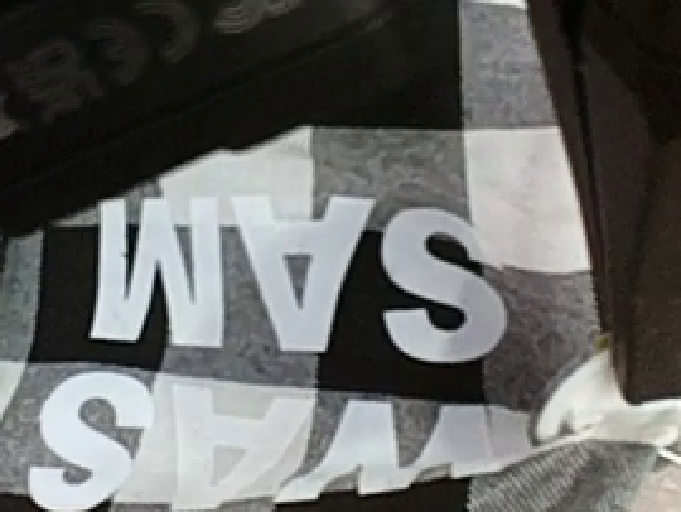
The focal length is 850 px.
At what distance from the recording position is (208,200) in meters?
0.214

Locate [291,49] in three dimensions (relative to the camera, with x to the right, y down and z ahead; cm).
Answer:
(-0.4, -1.7, 6.9)

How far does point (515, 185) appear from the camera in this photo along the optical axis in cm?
20.5

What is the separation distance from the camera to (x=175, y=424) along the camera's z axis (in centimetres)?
19.8

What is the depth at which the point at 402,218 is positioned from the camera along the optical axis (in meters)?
0.208

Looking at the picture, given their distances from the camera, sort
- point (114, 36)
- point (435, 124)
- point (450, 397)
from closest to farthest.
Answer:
1. point (114, 36)
2. point (450, 397)
3. point (435, 124)

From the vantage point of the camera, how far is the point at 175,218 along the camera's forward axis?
8.40 inches

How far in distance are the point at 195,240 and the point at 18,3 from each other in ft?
0.491

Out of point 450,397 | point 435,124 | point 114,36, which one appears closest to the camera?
point 114,36

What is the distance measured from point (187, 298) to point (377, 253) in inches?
1.87

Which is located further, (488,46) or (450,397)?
(488,46)

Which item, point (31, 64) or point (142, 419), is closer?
point (31, 64)

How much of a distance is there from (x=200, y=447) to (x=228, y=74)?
0.465 feet

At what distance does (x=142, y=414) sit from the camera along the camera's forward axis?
0.655ft

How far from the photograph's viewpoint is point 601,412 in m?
0.145

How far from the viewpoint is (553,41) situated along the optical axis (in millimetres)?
107

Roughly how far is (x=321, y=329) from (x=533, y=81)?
0.269 ft

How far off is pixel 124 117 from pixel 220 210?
141mm

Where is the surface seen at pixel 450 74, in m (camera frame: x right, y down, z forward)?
(0.029, -0.046, 0.215)

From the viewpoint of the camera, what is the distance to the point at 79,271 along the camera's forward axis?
21.2 centimetres

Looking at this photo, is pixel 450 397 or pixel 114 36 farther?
pixel 450 397

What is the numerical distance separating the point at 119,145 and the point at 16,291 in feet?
0.505

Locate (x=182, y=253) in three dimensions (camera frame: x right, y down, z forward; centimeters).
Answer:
(-3.9, 0.0, 21.1)
